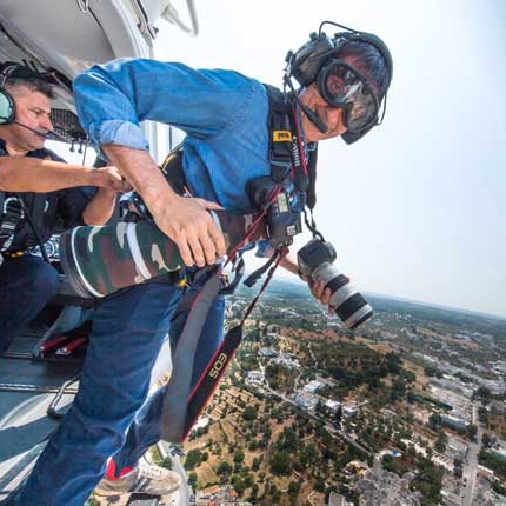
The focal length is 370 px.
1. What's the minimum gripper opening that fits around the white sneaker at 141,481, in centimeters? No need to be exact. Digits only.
12
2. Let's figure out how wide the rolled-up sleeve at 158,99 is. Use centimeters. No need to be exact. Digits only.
18
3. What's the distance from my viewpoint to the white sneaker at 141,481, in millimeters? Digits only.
1234
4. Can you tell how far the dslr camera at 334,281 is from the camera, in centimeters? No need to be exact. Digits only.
95
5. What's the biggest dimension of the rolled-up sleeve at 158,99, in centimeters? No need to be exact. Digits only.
37
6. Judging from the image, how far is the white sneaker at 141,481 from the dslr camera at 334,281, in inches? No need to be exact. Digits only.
39
